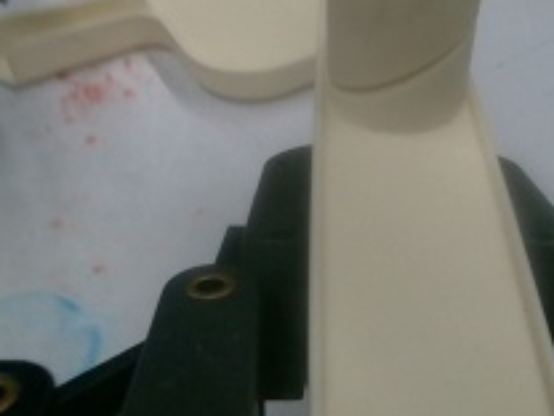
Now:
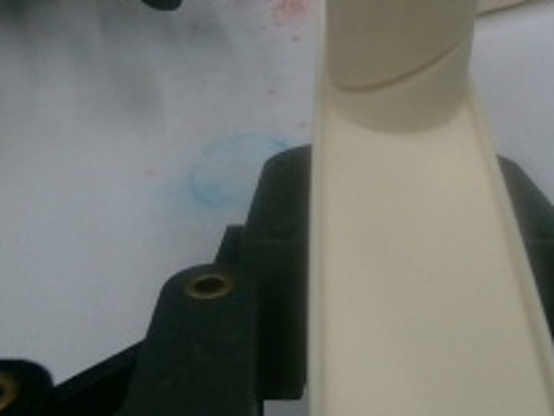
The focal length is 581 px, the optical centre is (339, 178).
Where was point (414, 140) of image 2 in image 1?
moved
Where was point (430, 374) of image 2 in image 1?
moved
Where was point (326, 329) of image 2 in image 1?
moved
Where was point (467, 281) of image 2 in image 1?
moved
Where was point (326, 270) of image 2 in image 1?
moved
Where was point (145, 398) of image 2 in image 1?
on the gripper
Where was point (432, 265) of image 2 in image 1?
moved
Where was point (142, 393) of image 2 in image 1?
on the gripper
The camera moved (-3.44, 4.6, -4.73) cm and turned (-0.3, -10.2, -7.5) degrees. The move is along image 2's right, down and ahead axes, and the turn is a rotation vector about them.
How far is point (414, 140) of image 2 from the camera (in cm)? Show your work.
Same point in image 1: it moved, so can't triangulate
Depth ≈ 9.4 cm
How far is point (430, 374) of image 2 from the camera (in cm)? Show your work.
Same point in image 1: it moved, so can't triangulate
Depth ≈ 6.8 cm
